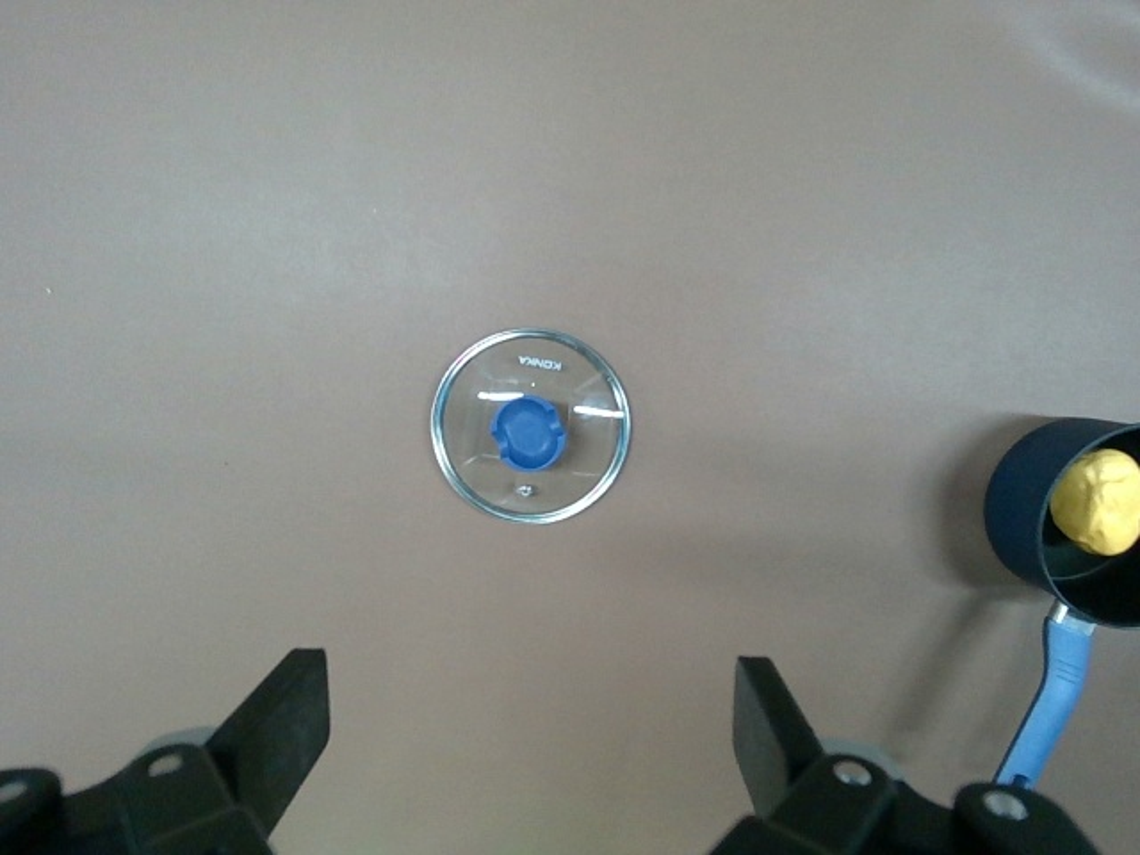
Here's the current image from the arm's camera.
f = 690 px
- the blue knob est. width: 51 millimetres
